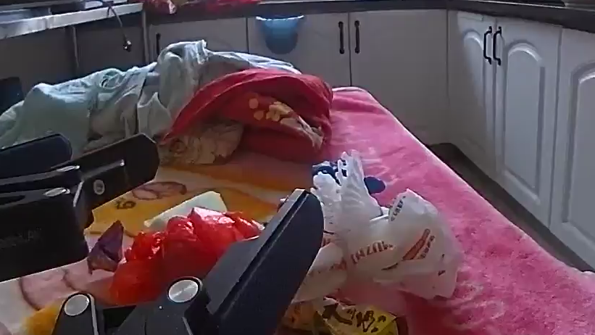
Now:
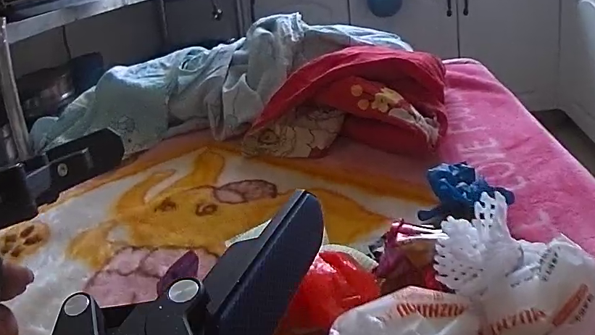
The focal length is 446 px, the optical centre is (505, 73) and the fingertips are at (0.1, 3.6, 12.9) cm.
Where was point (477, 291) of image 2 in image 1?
[342, 229]
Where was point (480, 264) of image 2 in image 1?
[339, 204]
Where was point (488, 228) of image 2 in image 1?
[345, 178]
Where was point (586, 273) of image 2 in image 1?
[429, 221]
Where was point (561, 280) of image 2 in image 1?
[408, 225]
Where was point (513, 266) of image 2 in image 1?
[372, 217]
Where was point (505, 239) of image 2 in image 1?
[363, 194]
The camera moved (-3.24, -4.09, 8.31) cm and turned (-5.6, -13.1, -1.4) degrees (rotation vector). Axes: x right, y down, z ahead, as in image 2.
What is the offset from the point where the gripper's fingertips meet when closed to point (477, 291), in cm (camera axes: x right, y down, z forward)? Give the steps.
Same point in image 1: (342, 229)
Lens distortion: large, but it mostly cancels out here
Without the rotation = (342, 229) rotated by (5.6, 13.1, 1.4) degrees = (450, 172)
Disparity in y = 172 - 291 = -119 px
Pixels from centre = 172 - 73 = 99 px
Depth = (focal length * move down - pixels from centre * move ahead) / disparity = (446 * (-4.09) - 99 * 8.31) / (-119) = (-1824.14 - 822.69) / (-119) = -2646.83 / (-119) = 22.2 cm
Right of the camera ~ -1.5 cm
Down from the camera ~ 11.8 cm
Offset = (right, down, depth) - fingertips = (-1.5, 11.8, 22.2) - (0.1, 3.6, 12.9) = (-1.6, 8.2, 9.3) cm
Is that point where the fingertips would close? no
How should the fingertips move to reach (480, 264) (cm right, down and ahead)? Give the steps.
Same point in image 1: (339, 204)
Lens distortion: large, but it mostly cancels out here
Without the rotation = (339, 204) rotated by (5.6, 13.1, 1.4) degrees = (448, 149)
Disparity in y = 149 - 264 = -115 px
Pixels from centre = 149 - 73 = 76 px
Depth = (focal length * move down - pixels from centre * move ahead) / disparity = (446 * (-4.09) - 76 * 8.31) / (-115) = (-1824.14 - 631.56) / (-115) = -2455.7 / (-115) = 21.4 cm
Right of the camera ~ -1.3 cm
Down from the camera ~ 9.7 cm
Offset = (right, down, depth) - fingertips = (-1.3, 9.7, 21.4) - (0.1, 3.6, 12.9) = (-1.4, 6.1, 8.5) cm
Is that point where the fingertips would close? no
